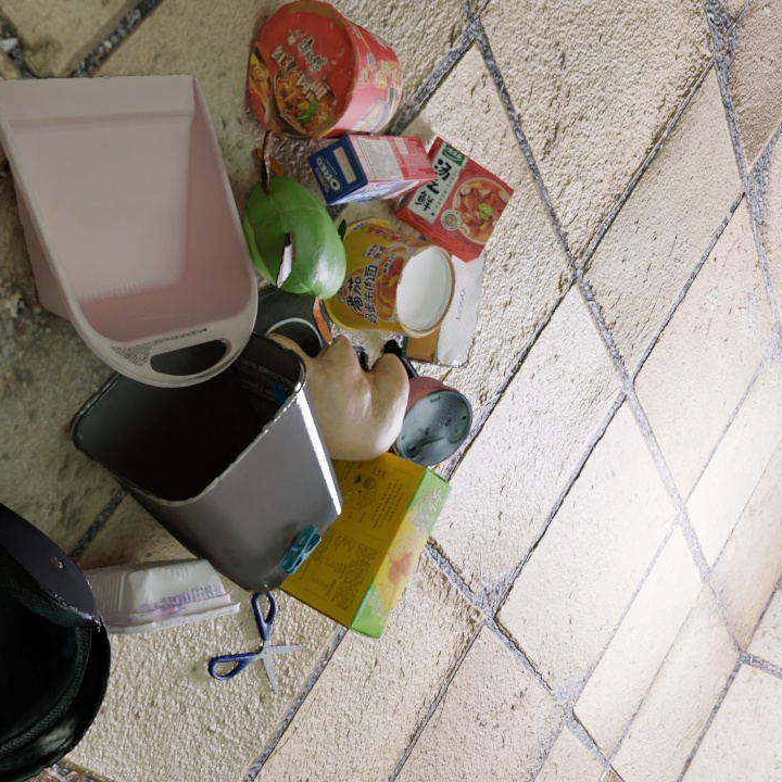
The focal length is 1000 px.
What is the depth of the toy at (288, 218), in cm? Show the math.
Edges: (266, 131), (343, 281)
Actual span ≈ 17.3 cm
Span in the image = √((343 − 266)² + (281 − 131)²) = 169 px
Depth = focal length × actual span / span in the image = 1000 × 17.3 / 169 = 102.4 cm
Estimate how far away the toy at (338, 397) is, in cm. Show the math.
Edges: (267, 334), (388, 449)
Actual span ≈ 19.2 cm
Span in the image = √((388 − 267)² + (449 − 334)²) = 167 px
Depth = focal length × actual span / span in the image = 1000 × 19.2 / 167 = 115.0 cm
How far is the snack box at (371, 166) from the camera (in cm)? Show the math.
Edges: (314, 175), (429, 159)
Actual span ≈ 12.8 cm
Span in the image = √((429 − 314)² + (175 − 159)²) = 116 px
Depth = focal length × actual span / span in the image = 1000 × 12.8 / 116 = 110.3 cm
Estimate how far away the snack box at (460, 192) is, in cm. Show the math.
Edges: (402, 196), (484, 249)
Actual span ≈ 12.0 cm
Span in the image = √((484 − 402)² + (249 − 196)²) = 98 px
Depth = focal length × actual span / span in the image = 1000 × 12.0 / 98 = 122.4 cm
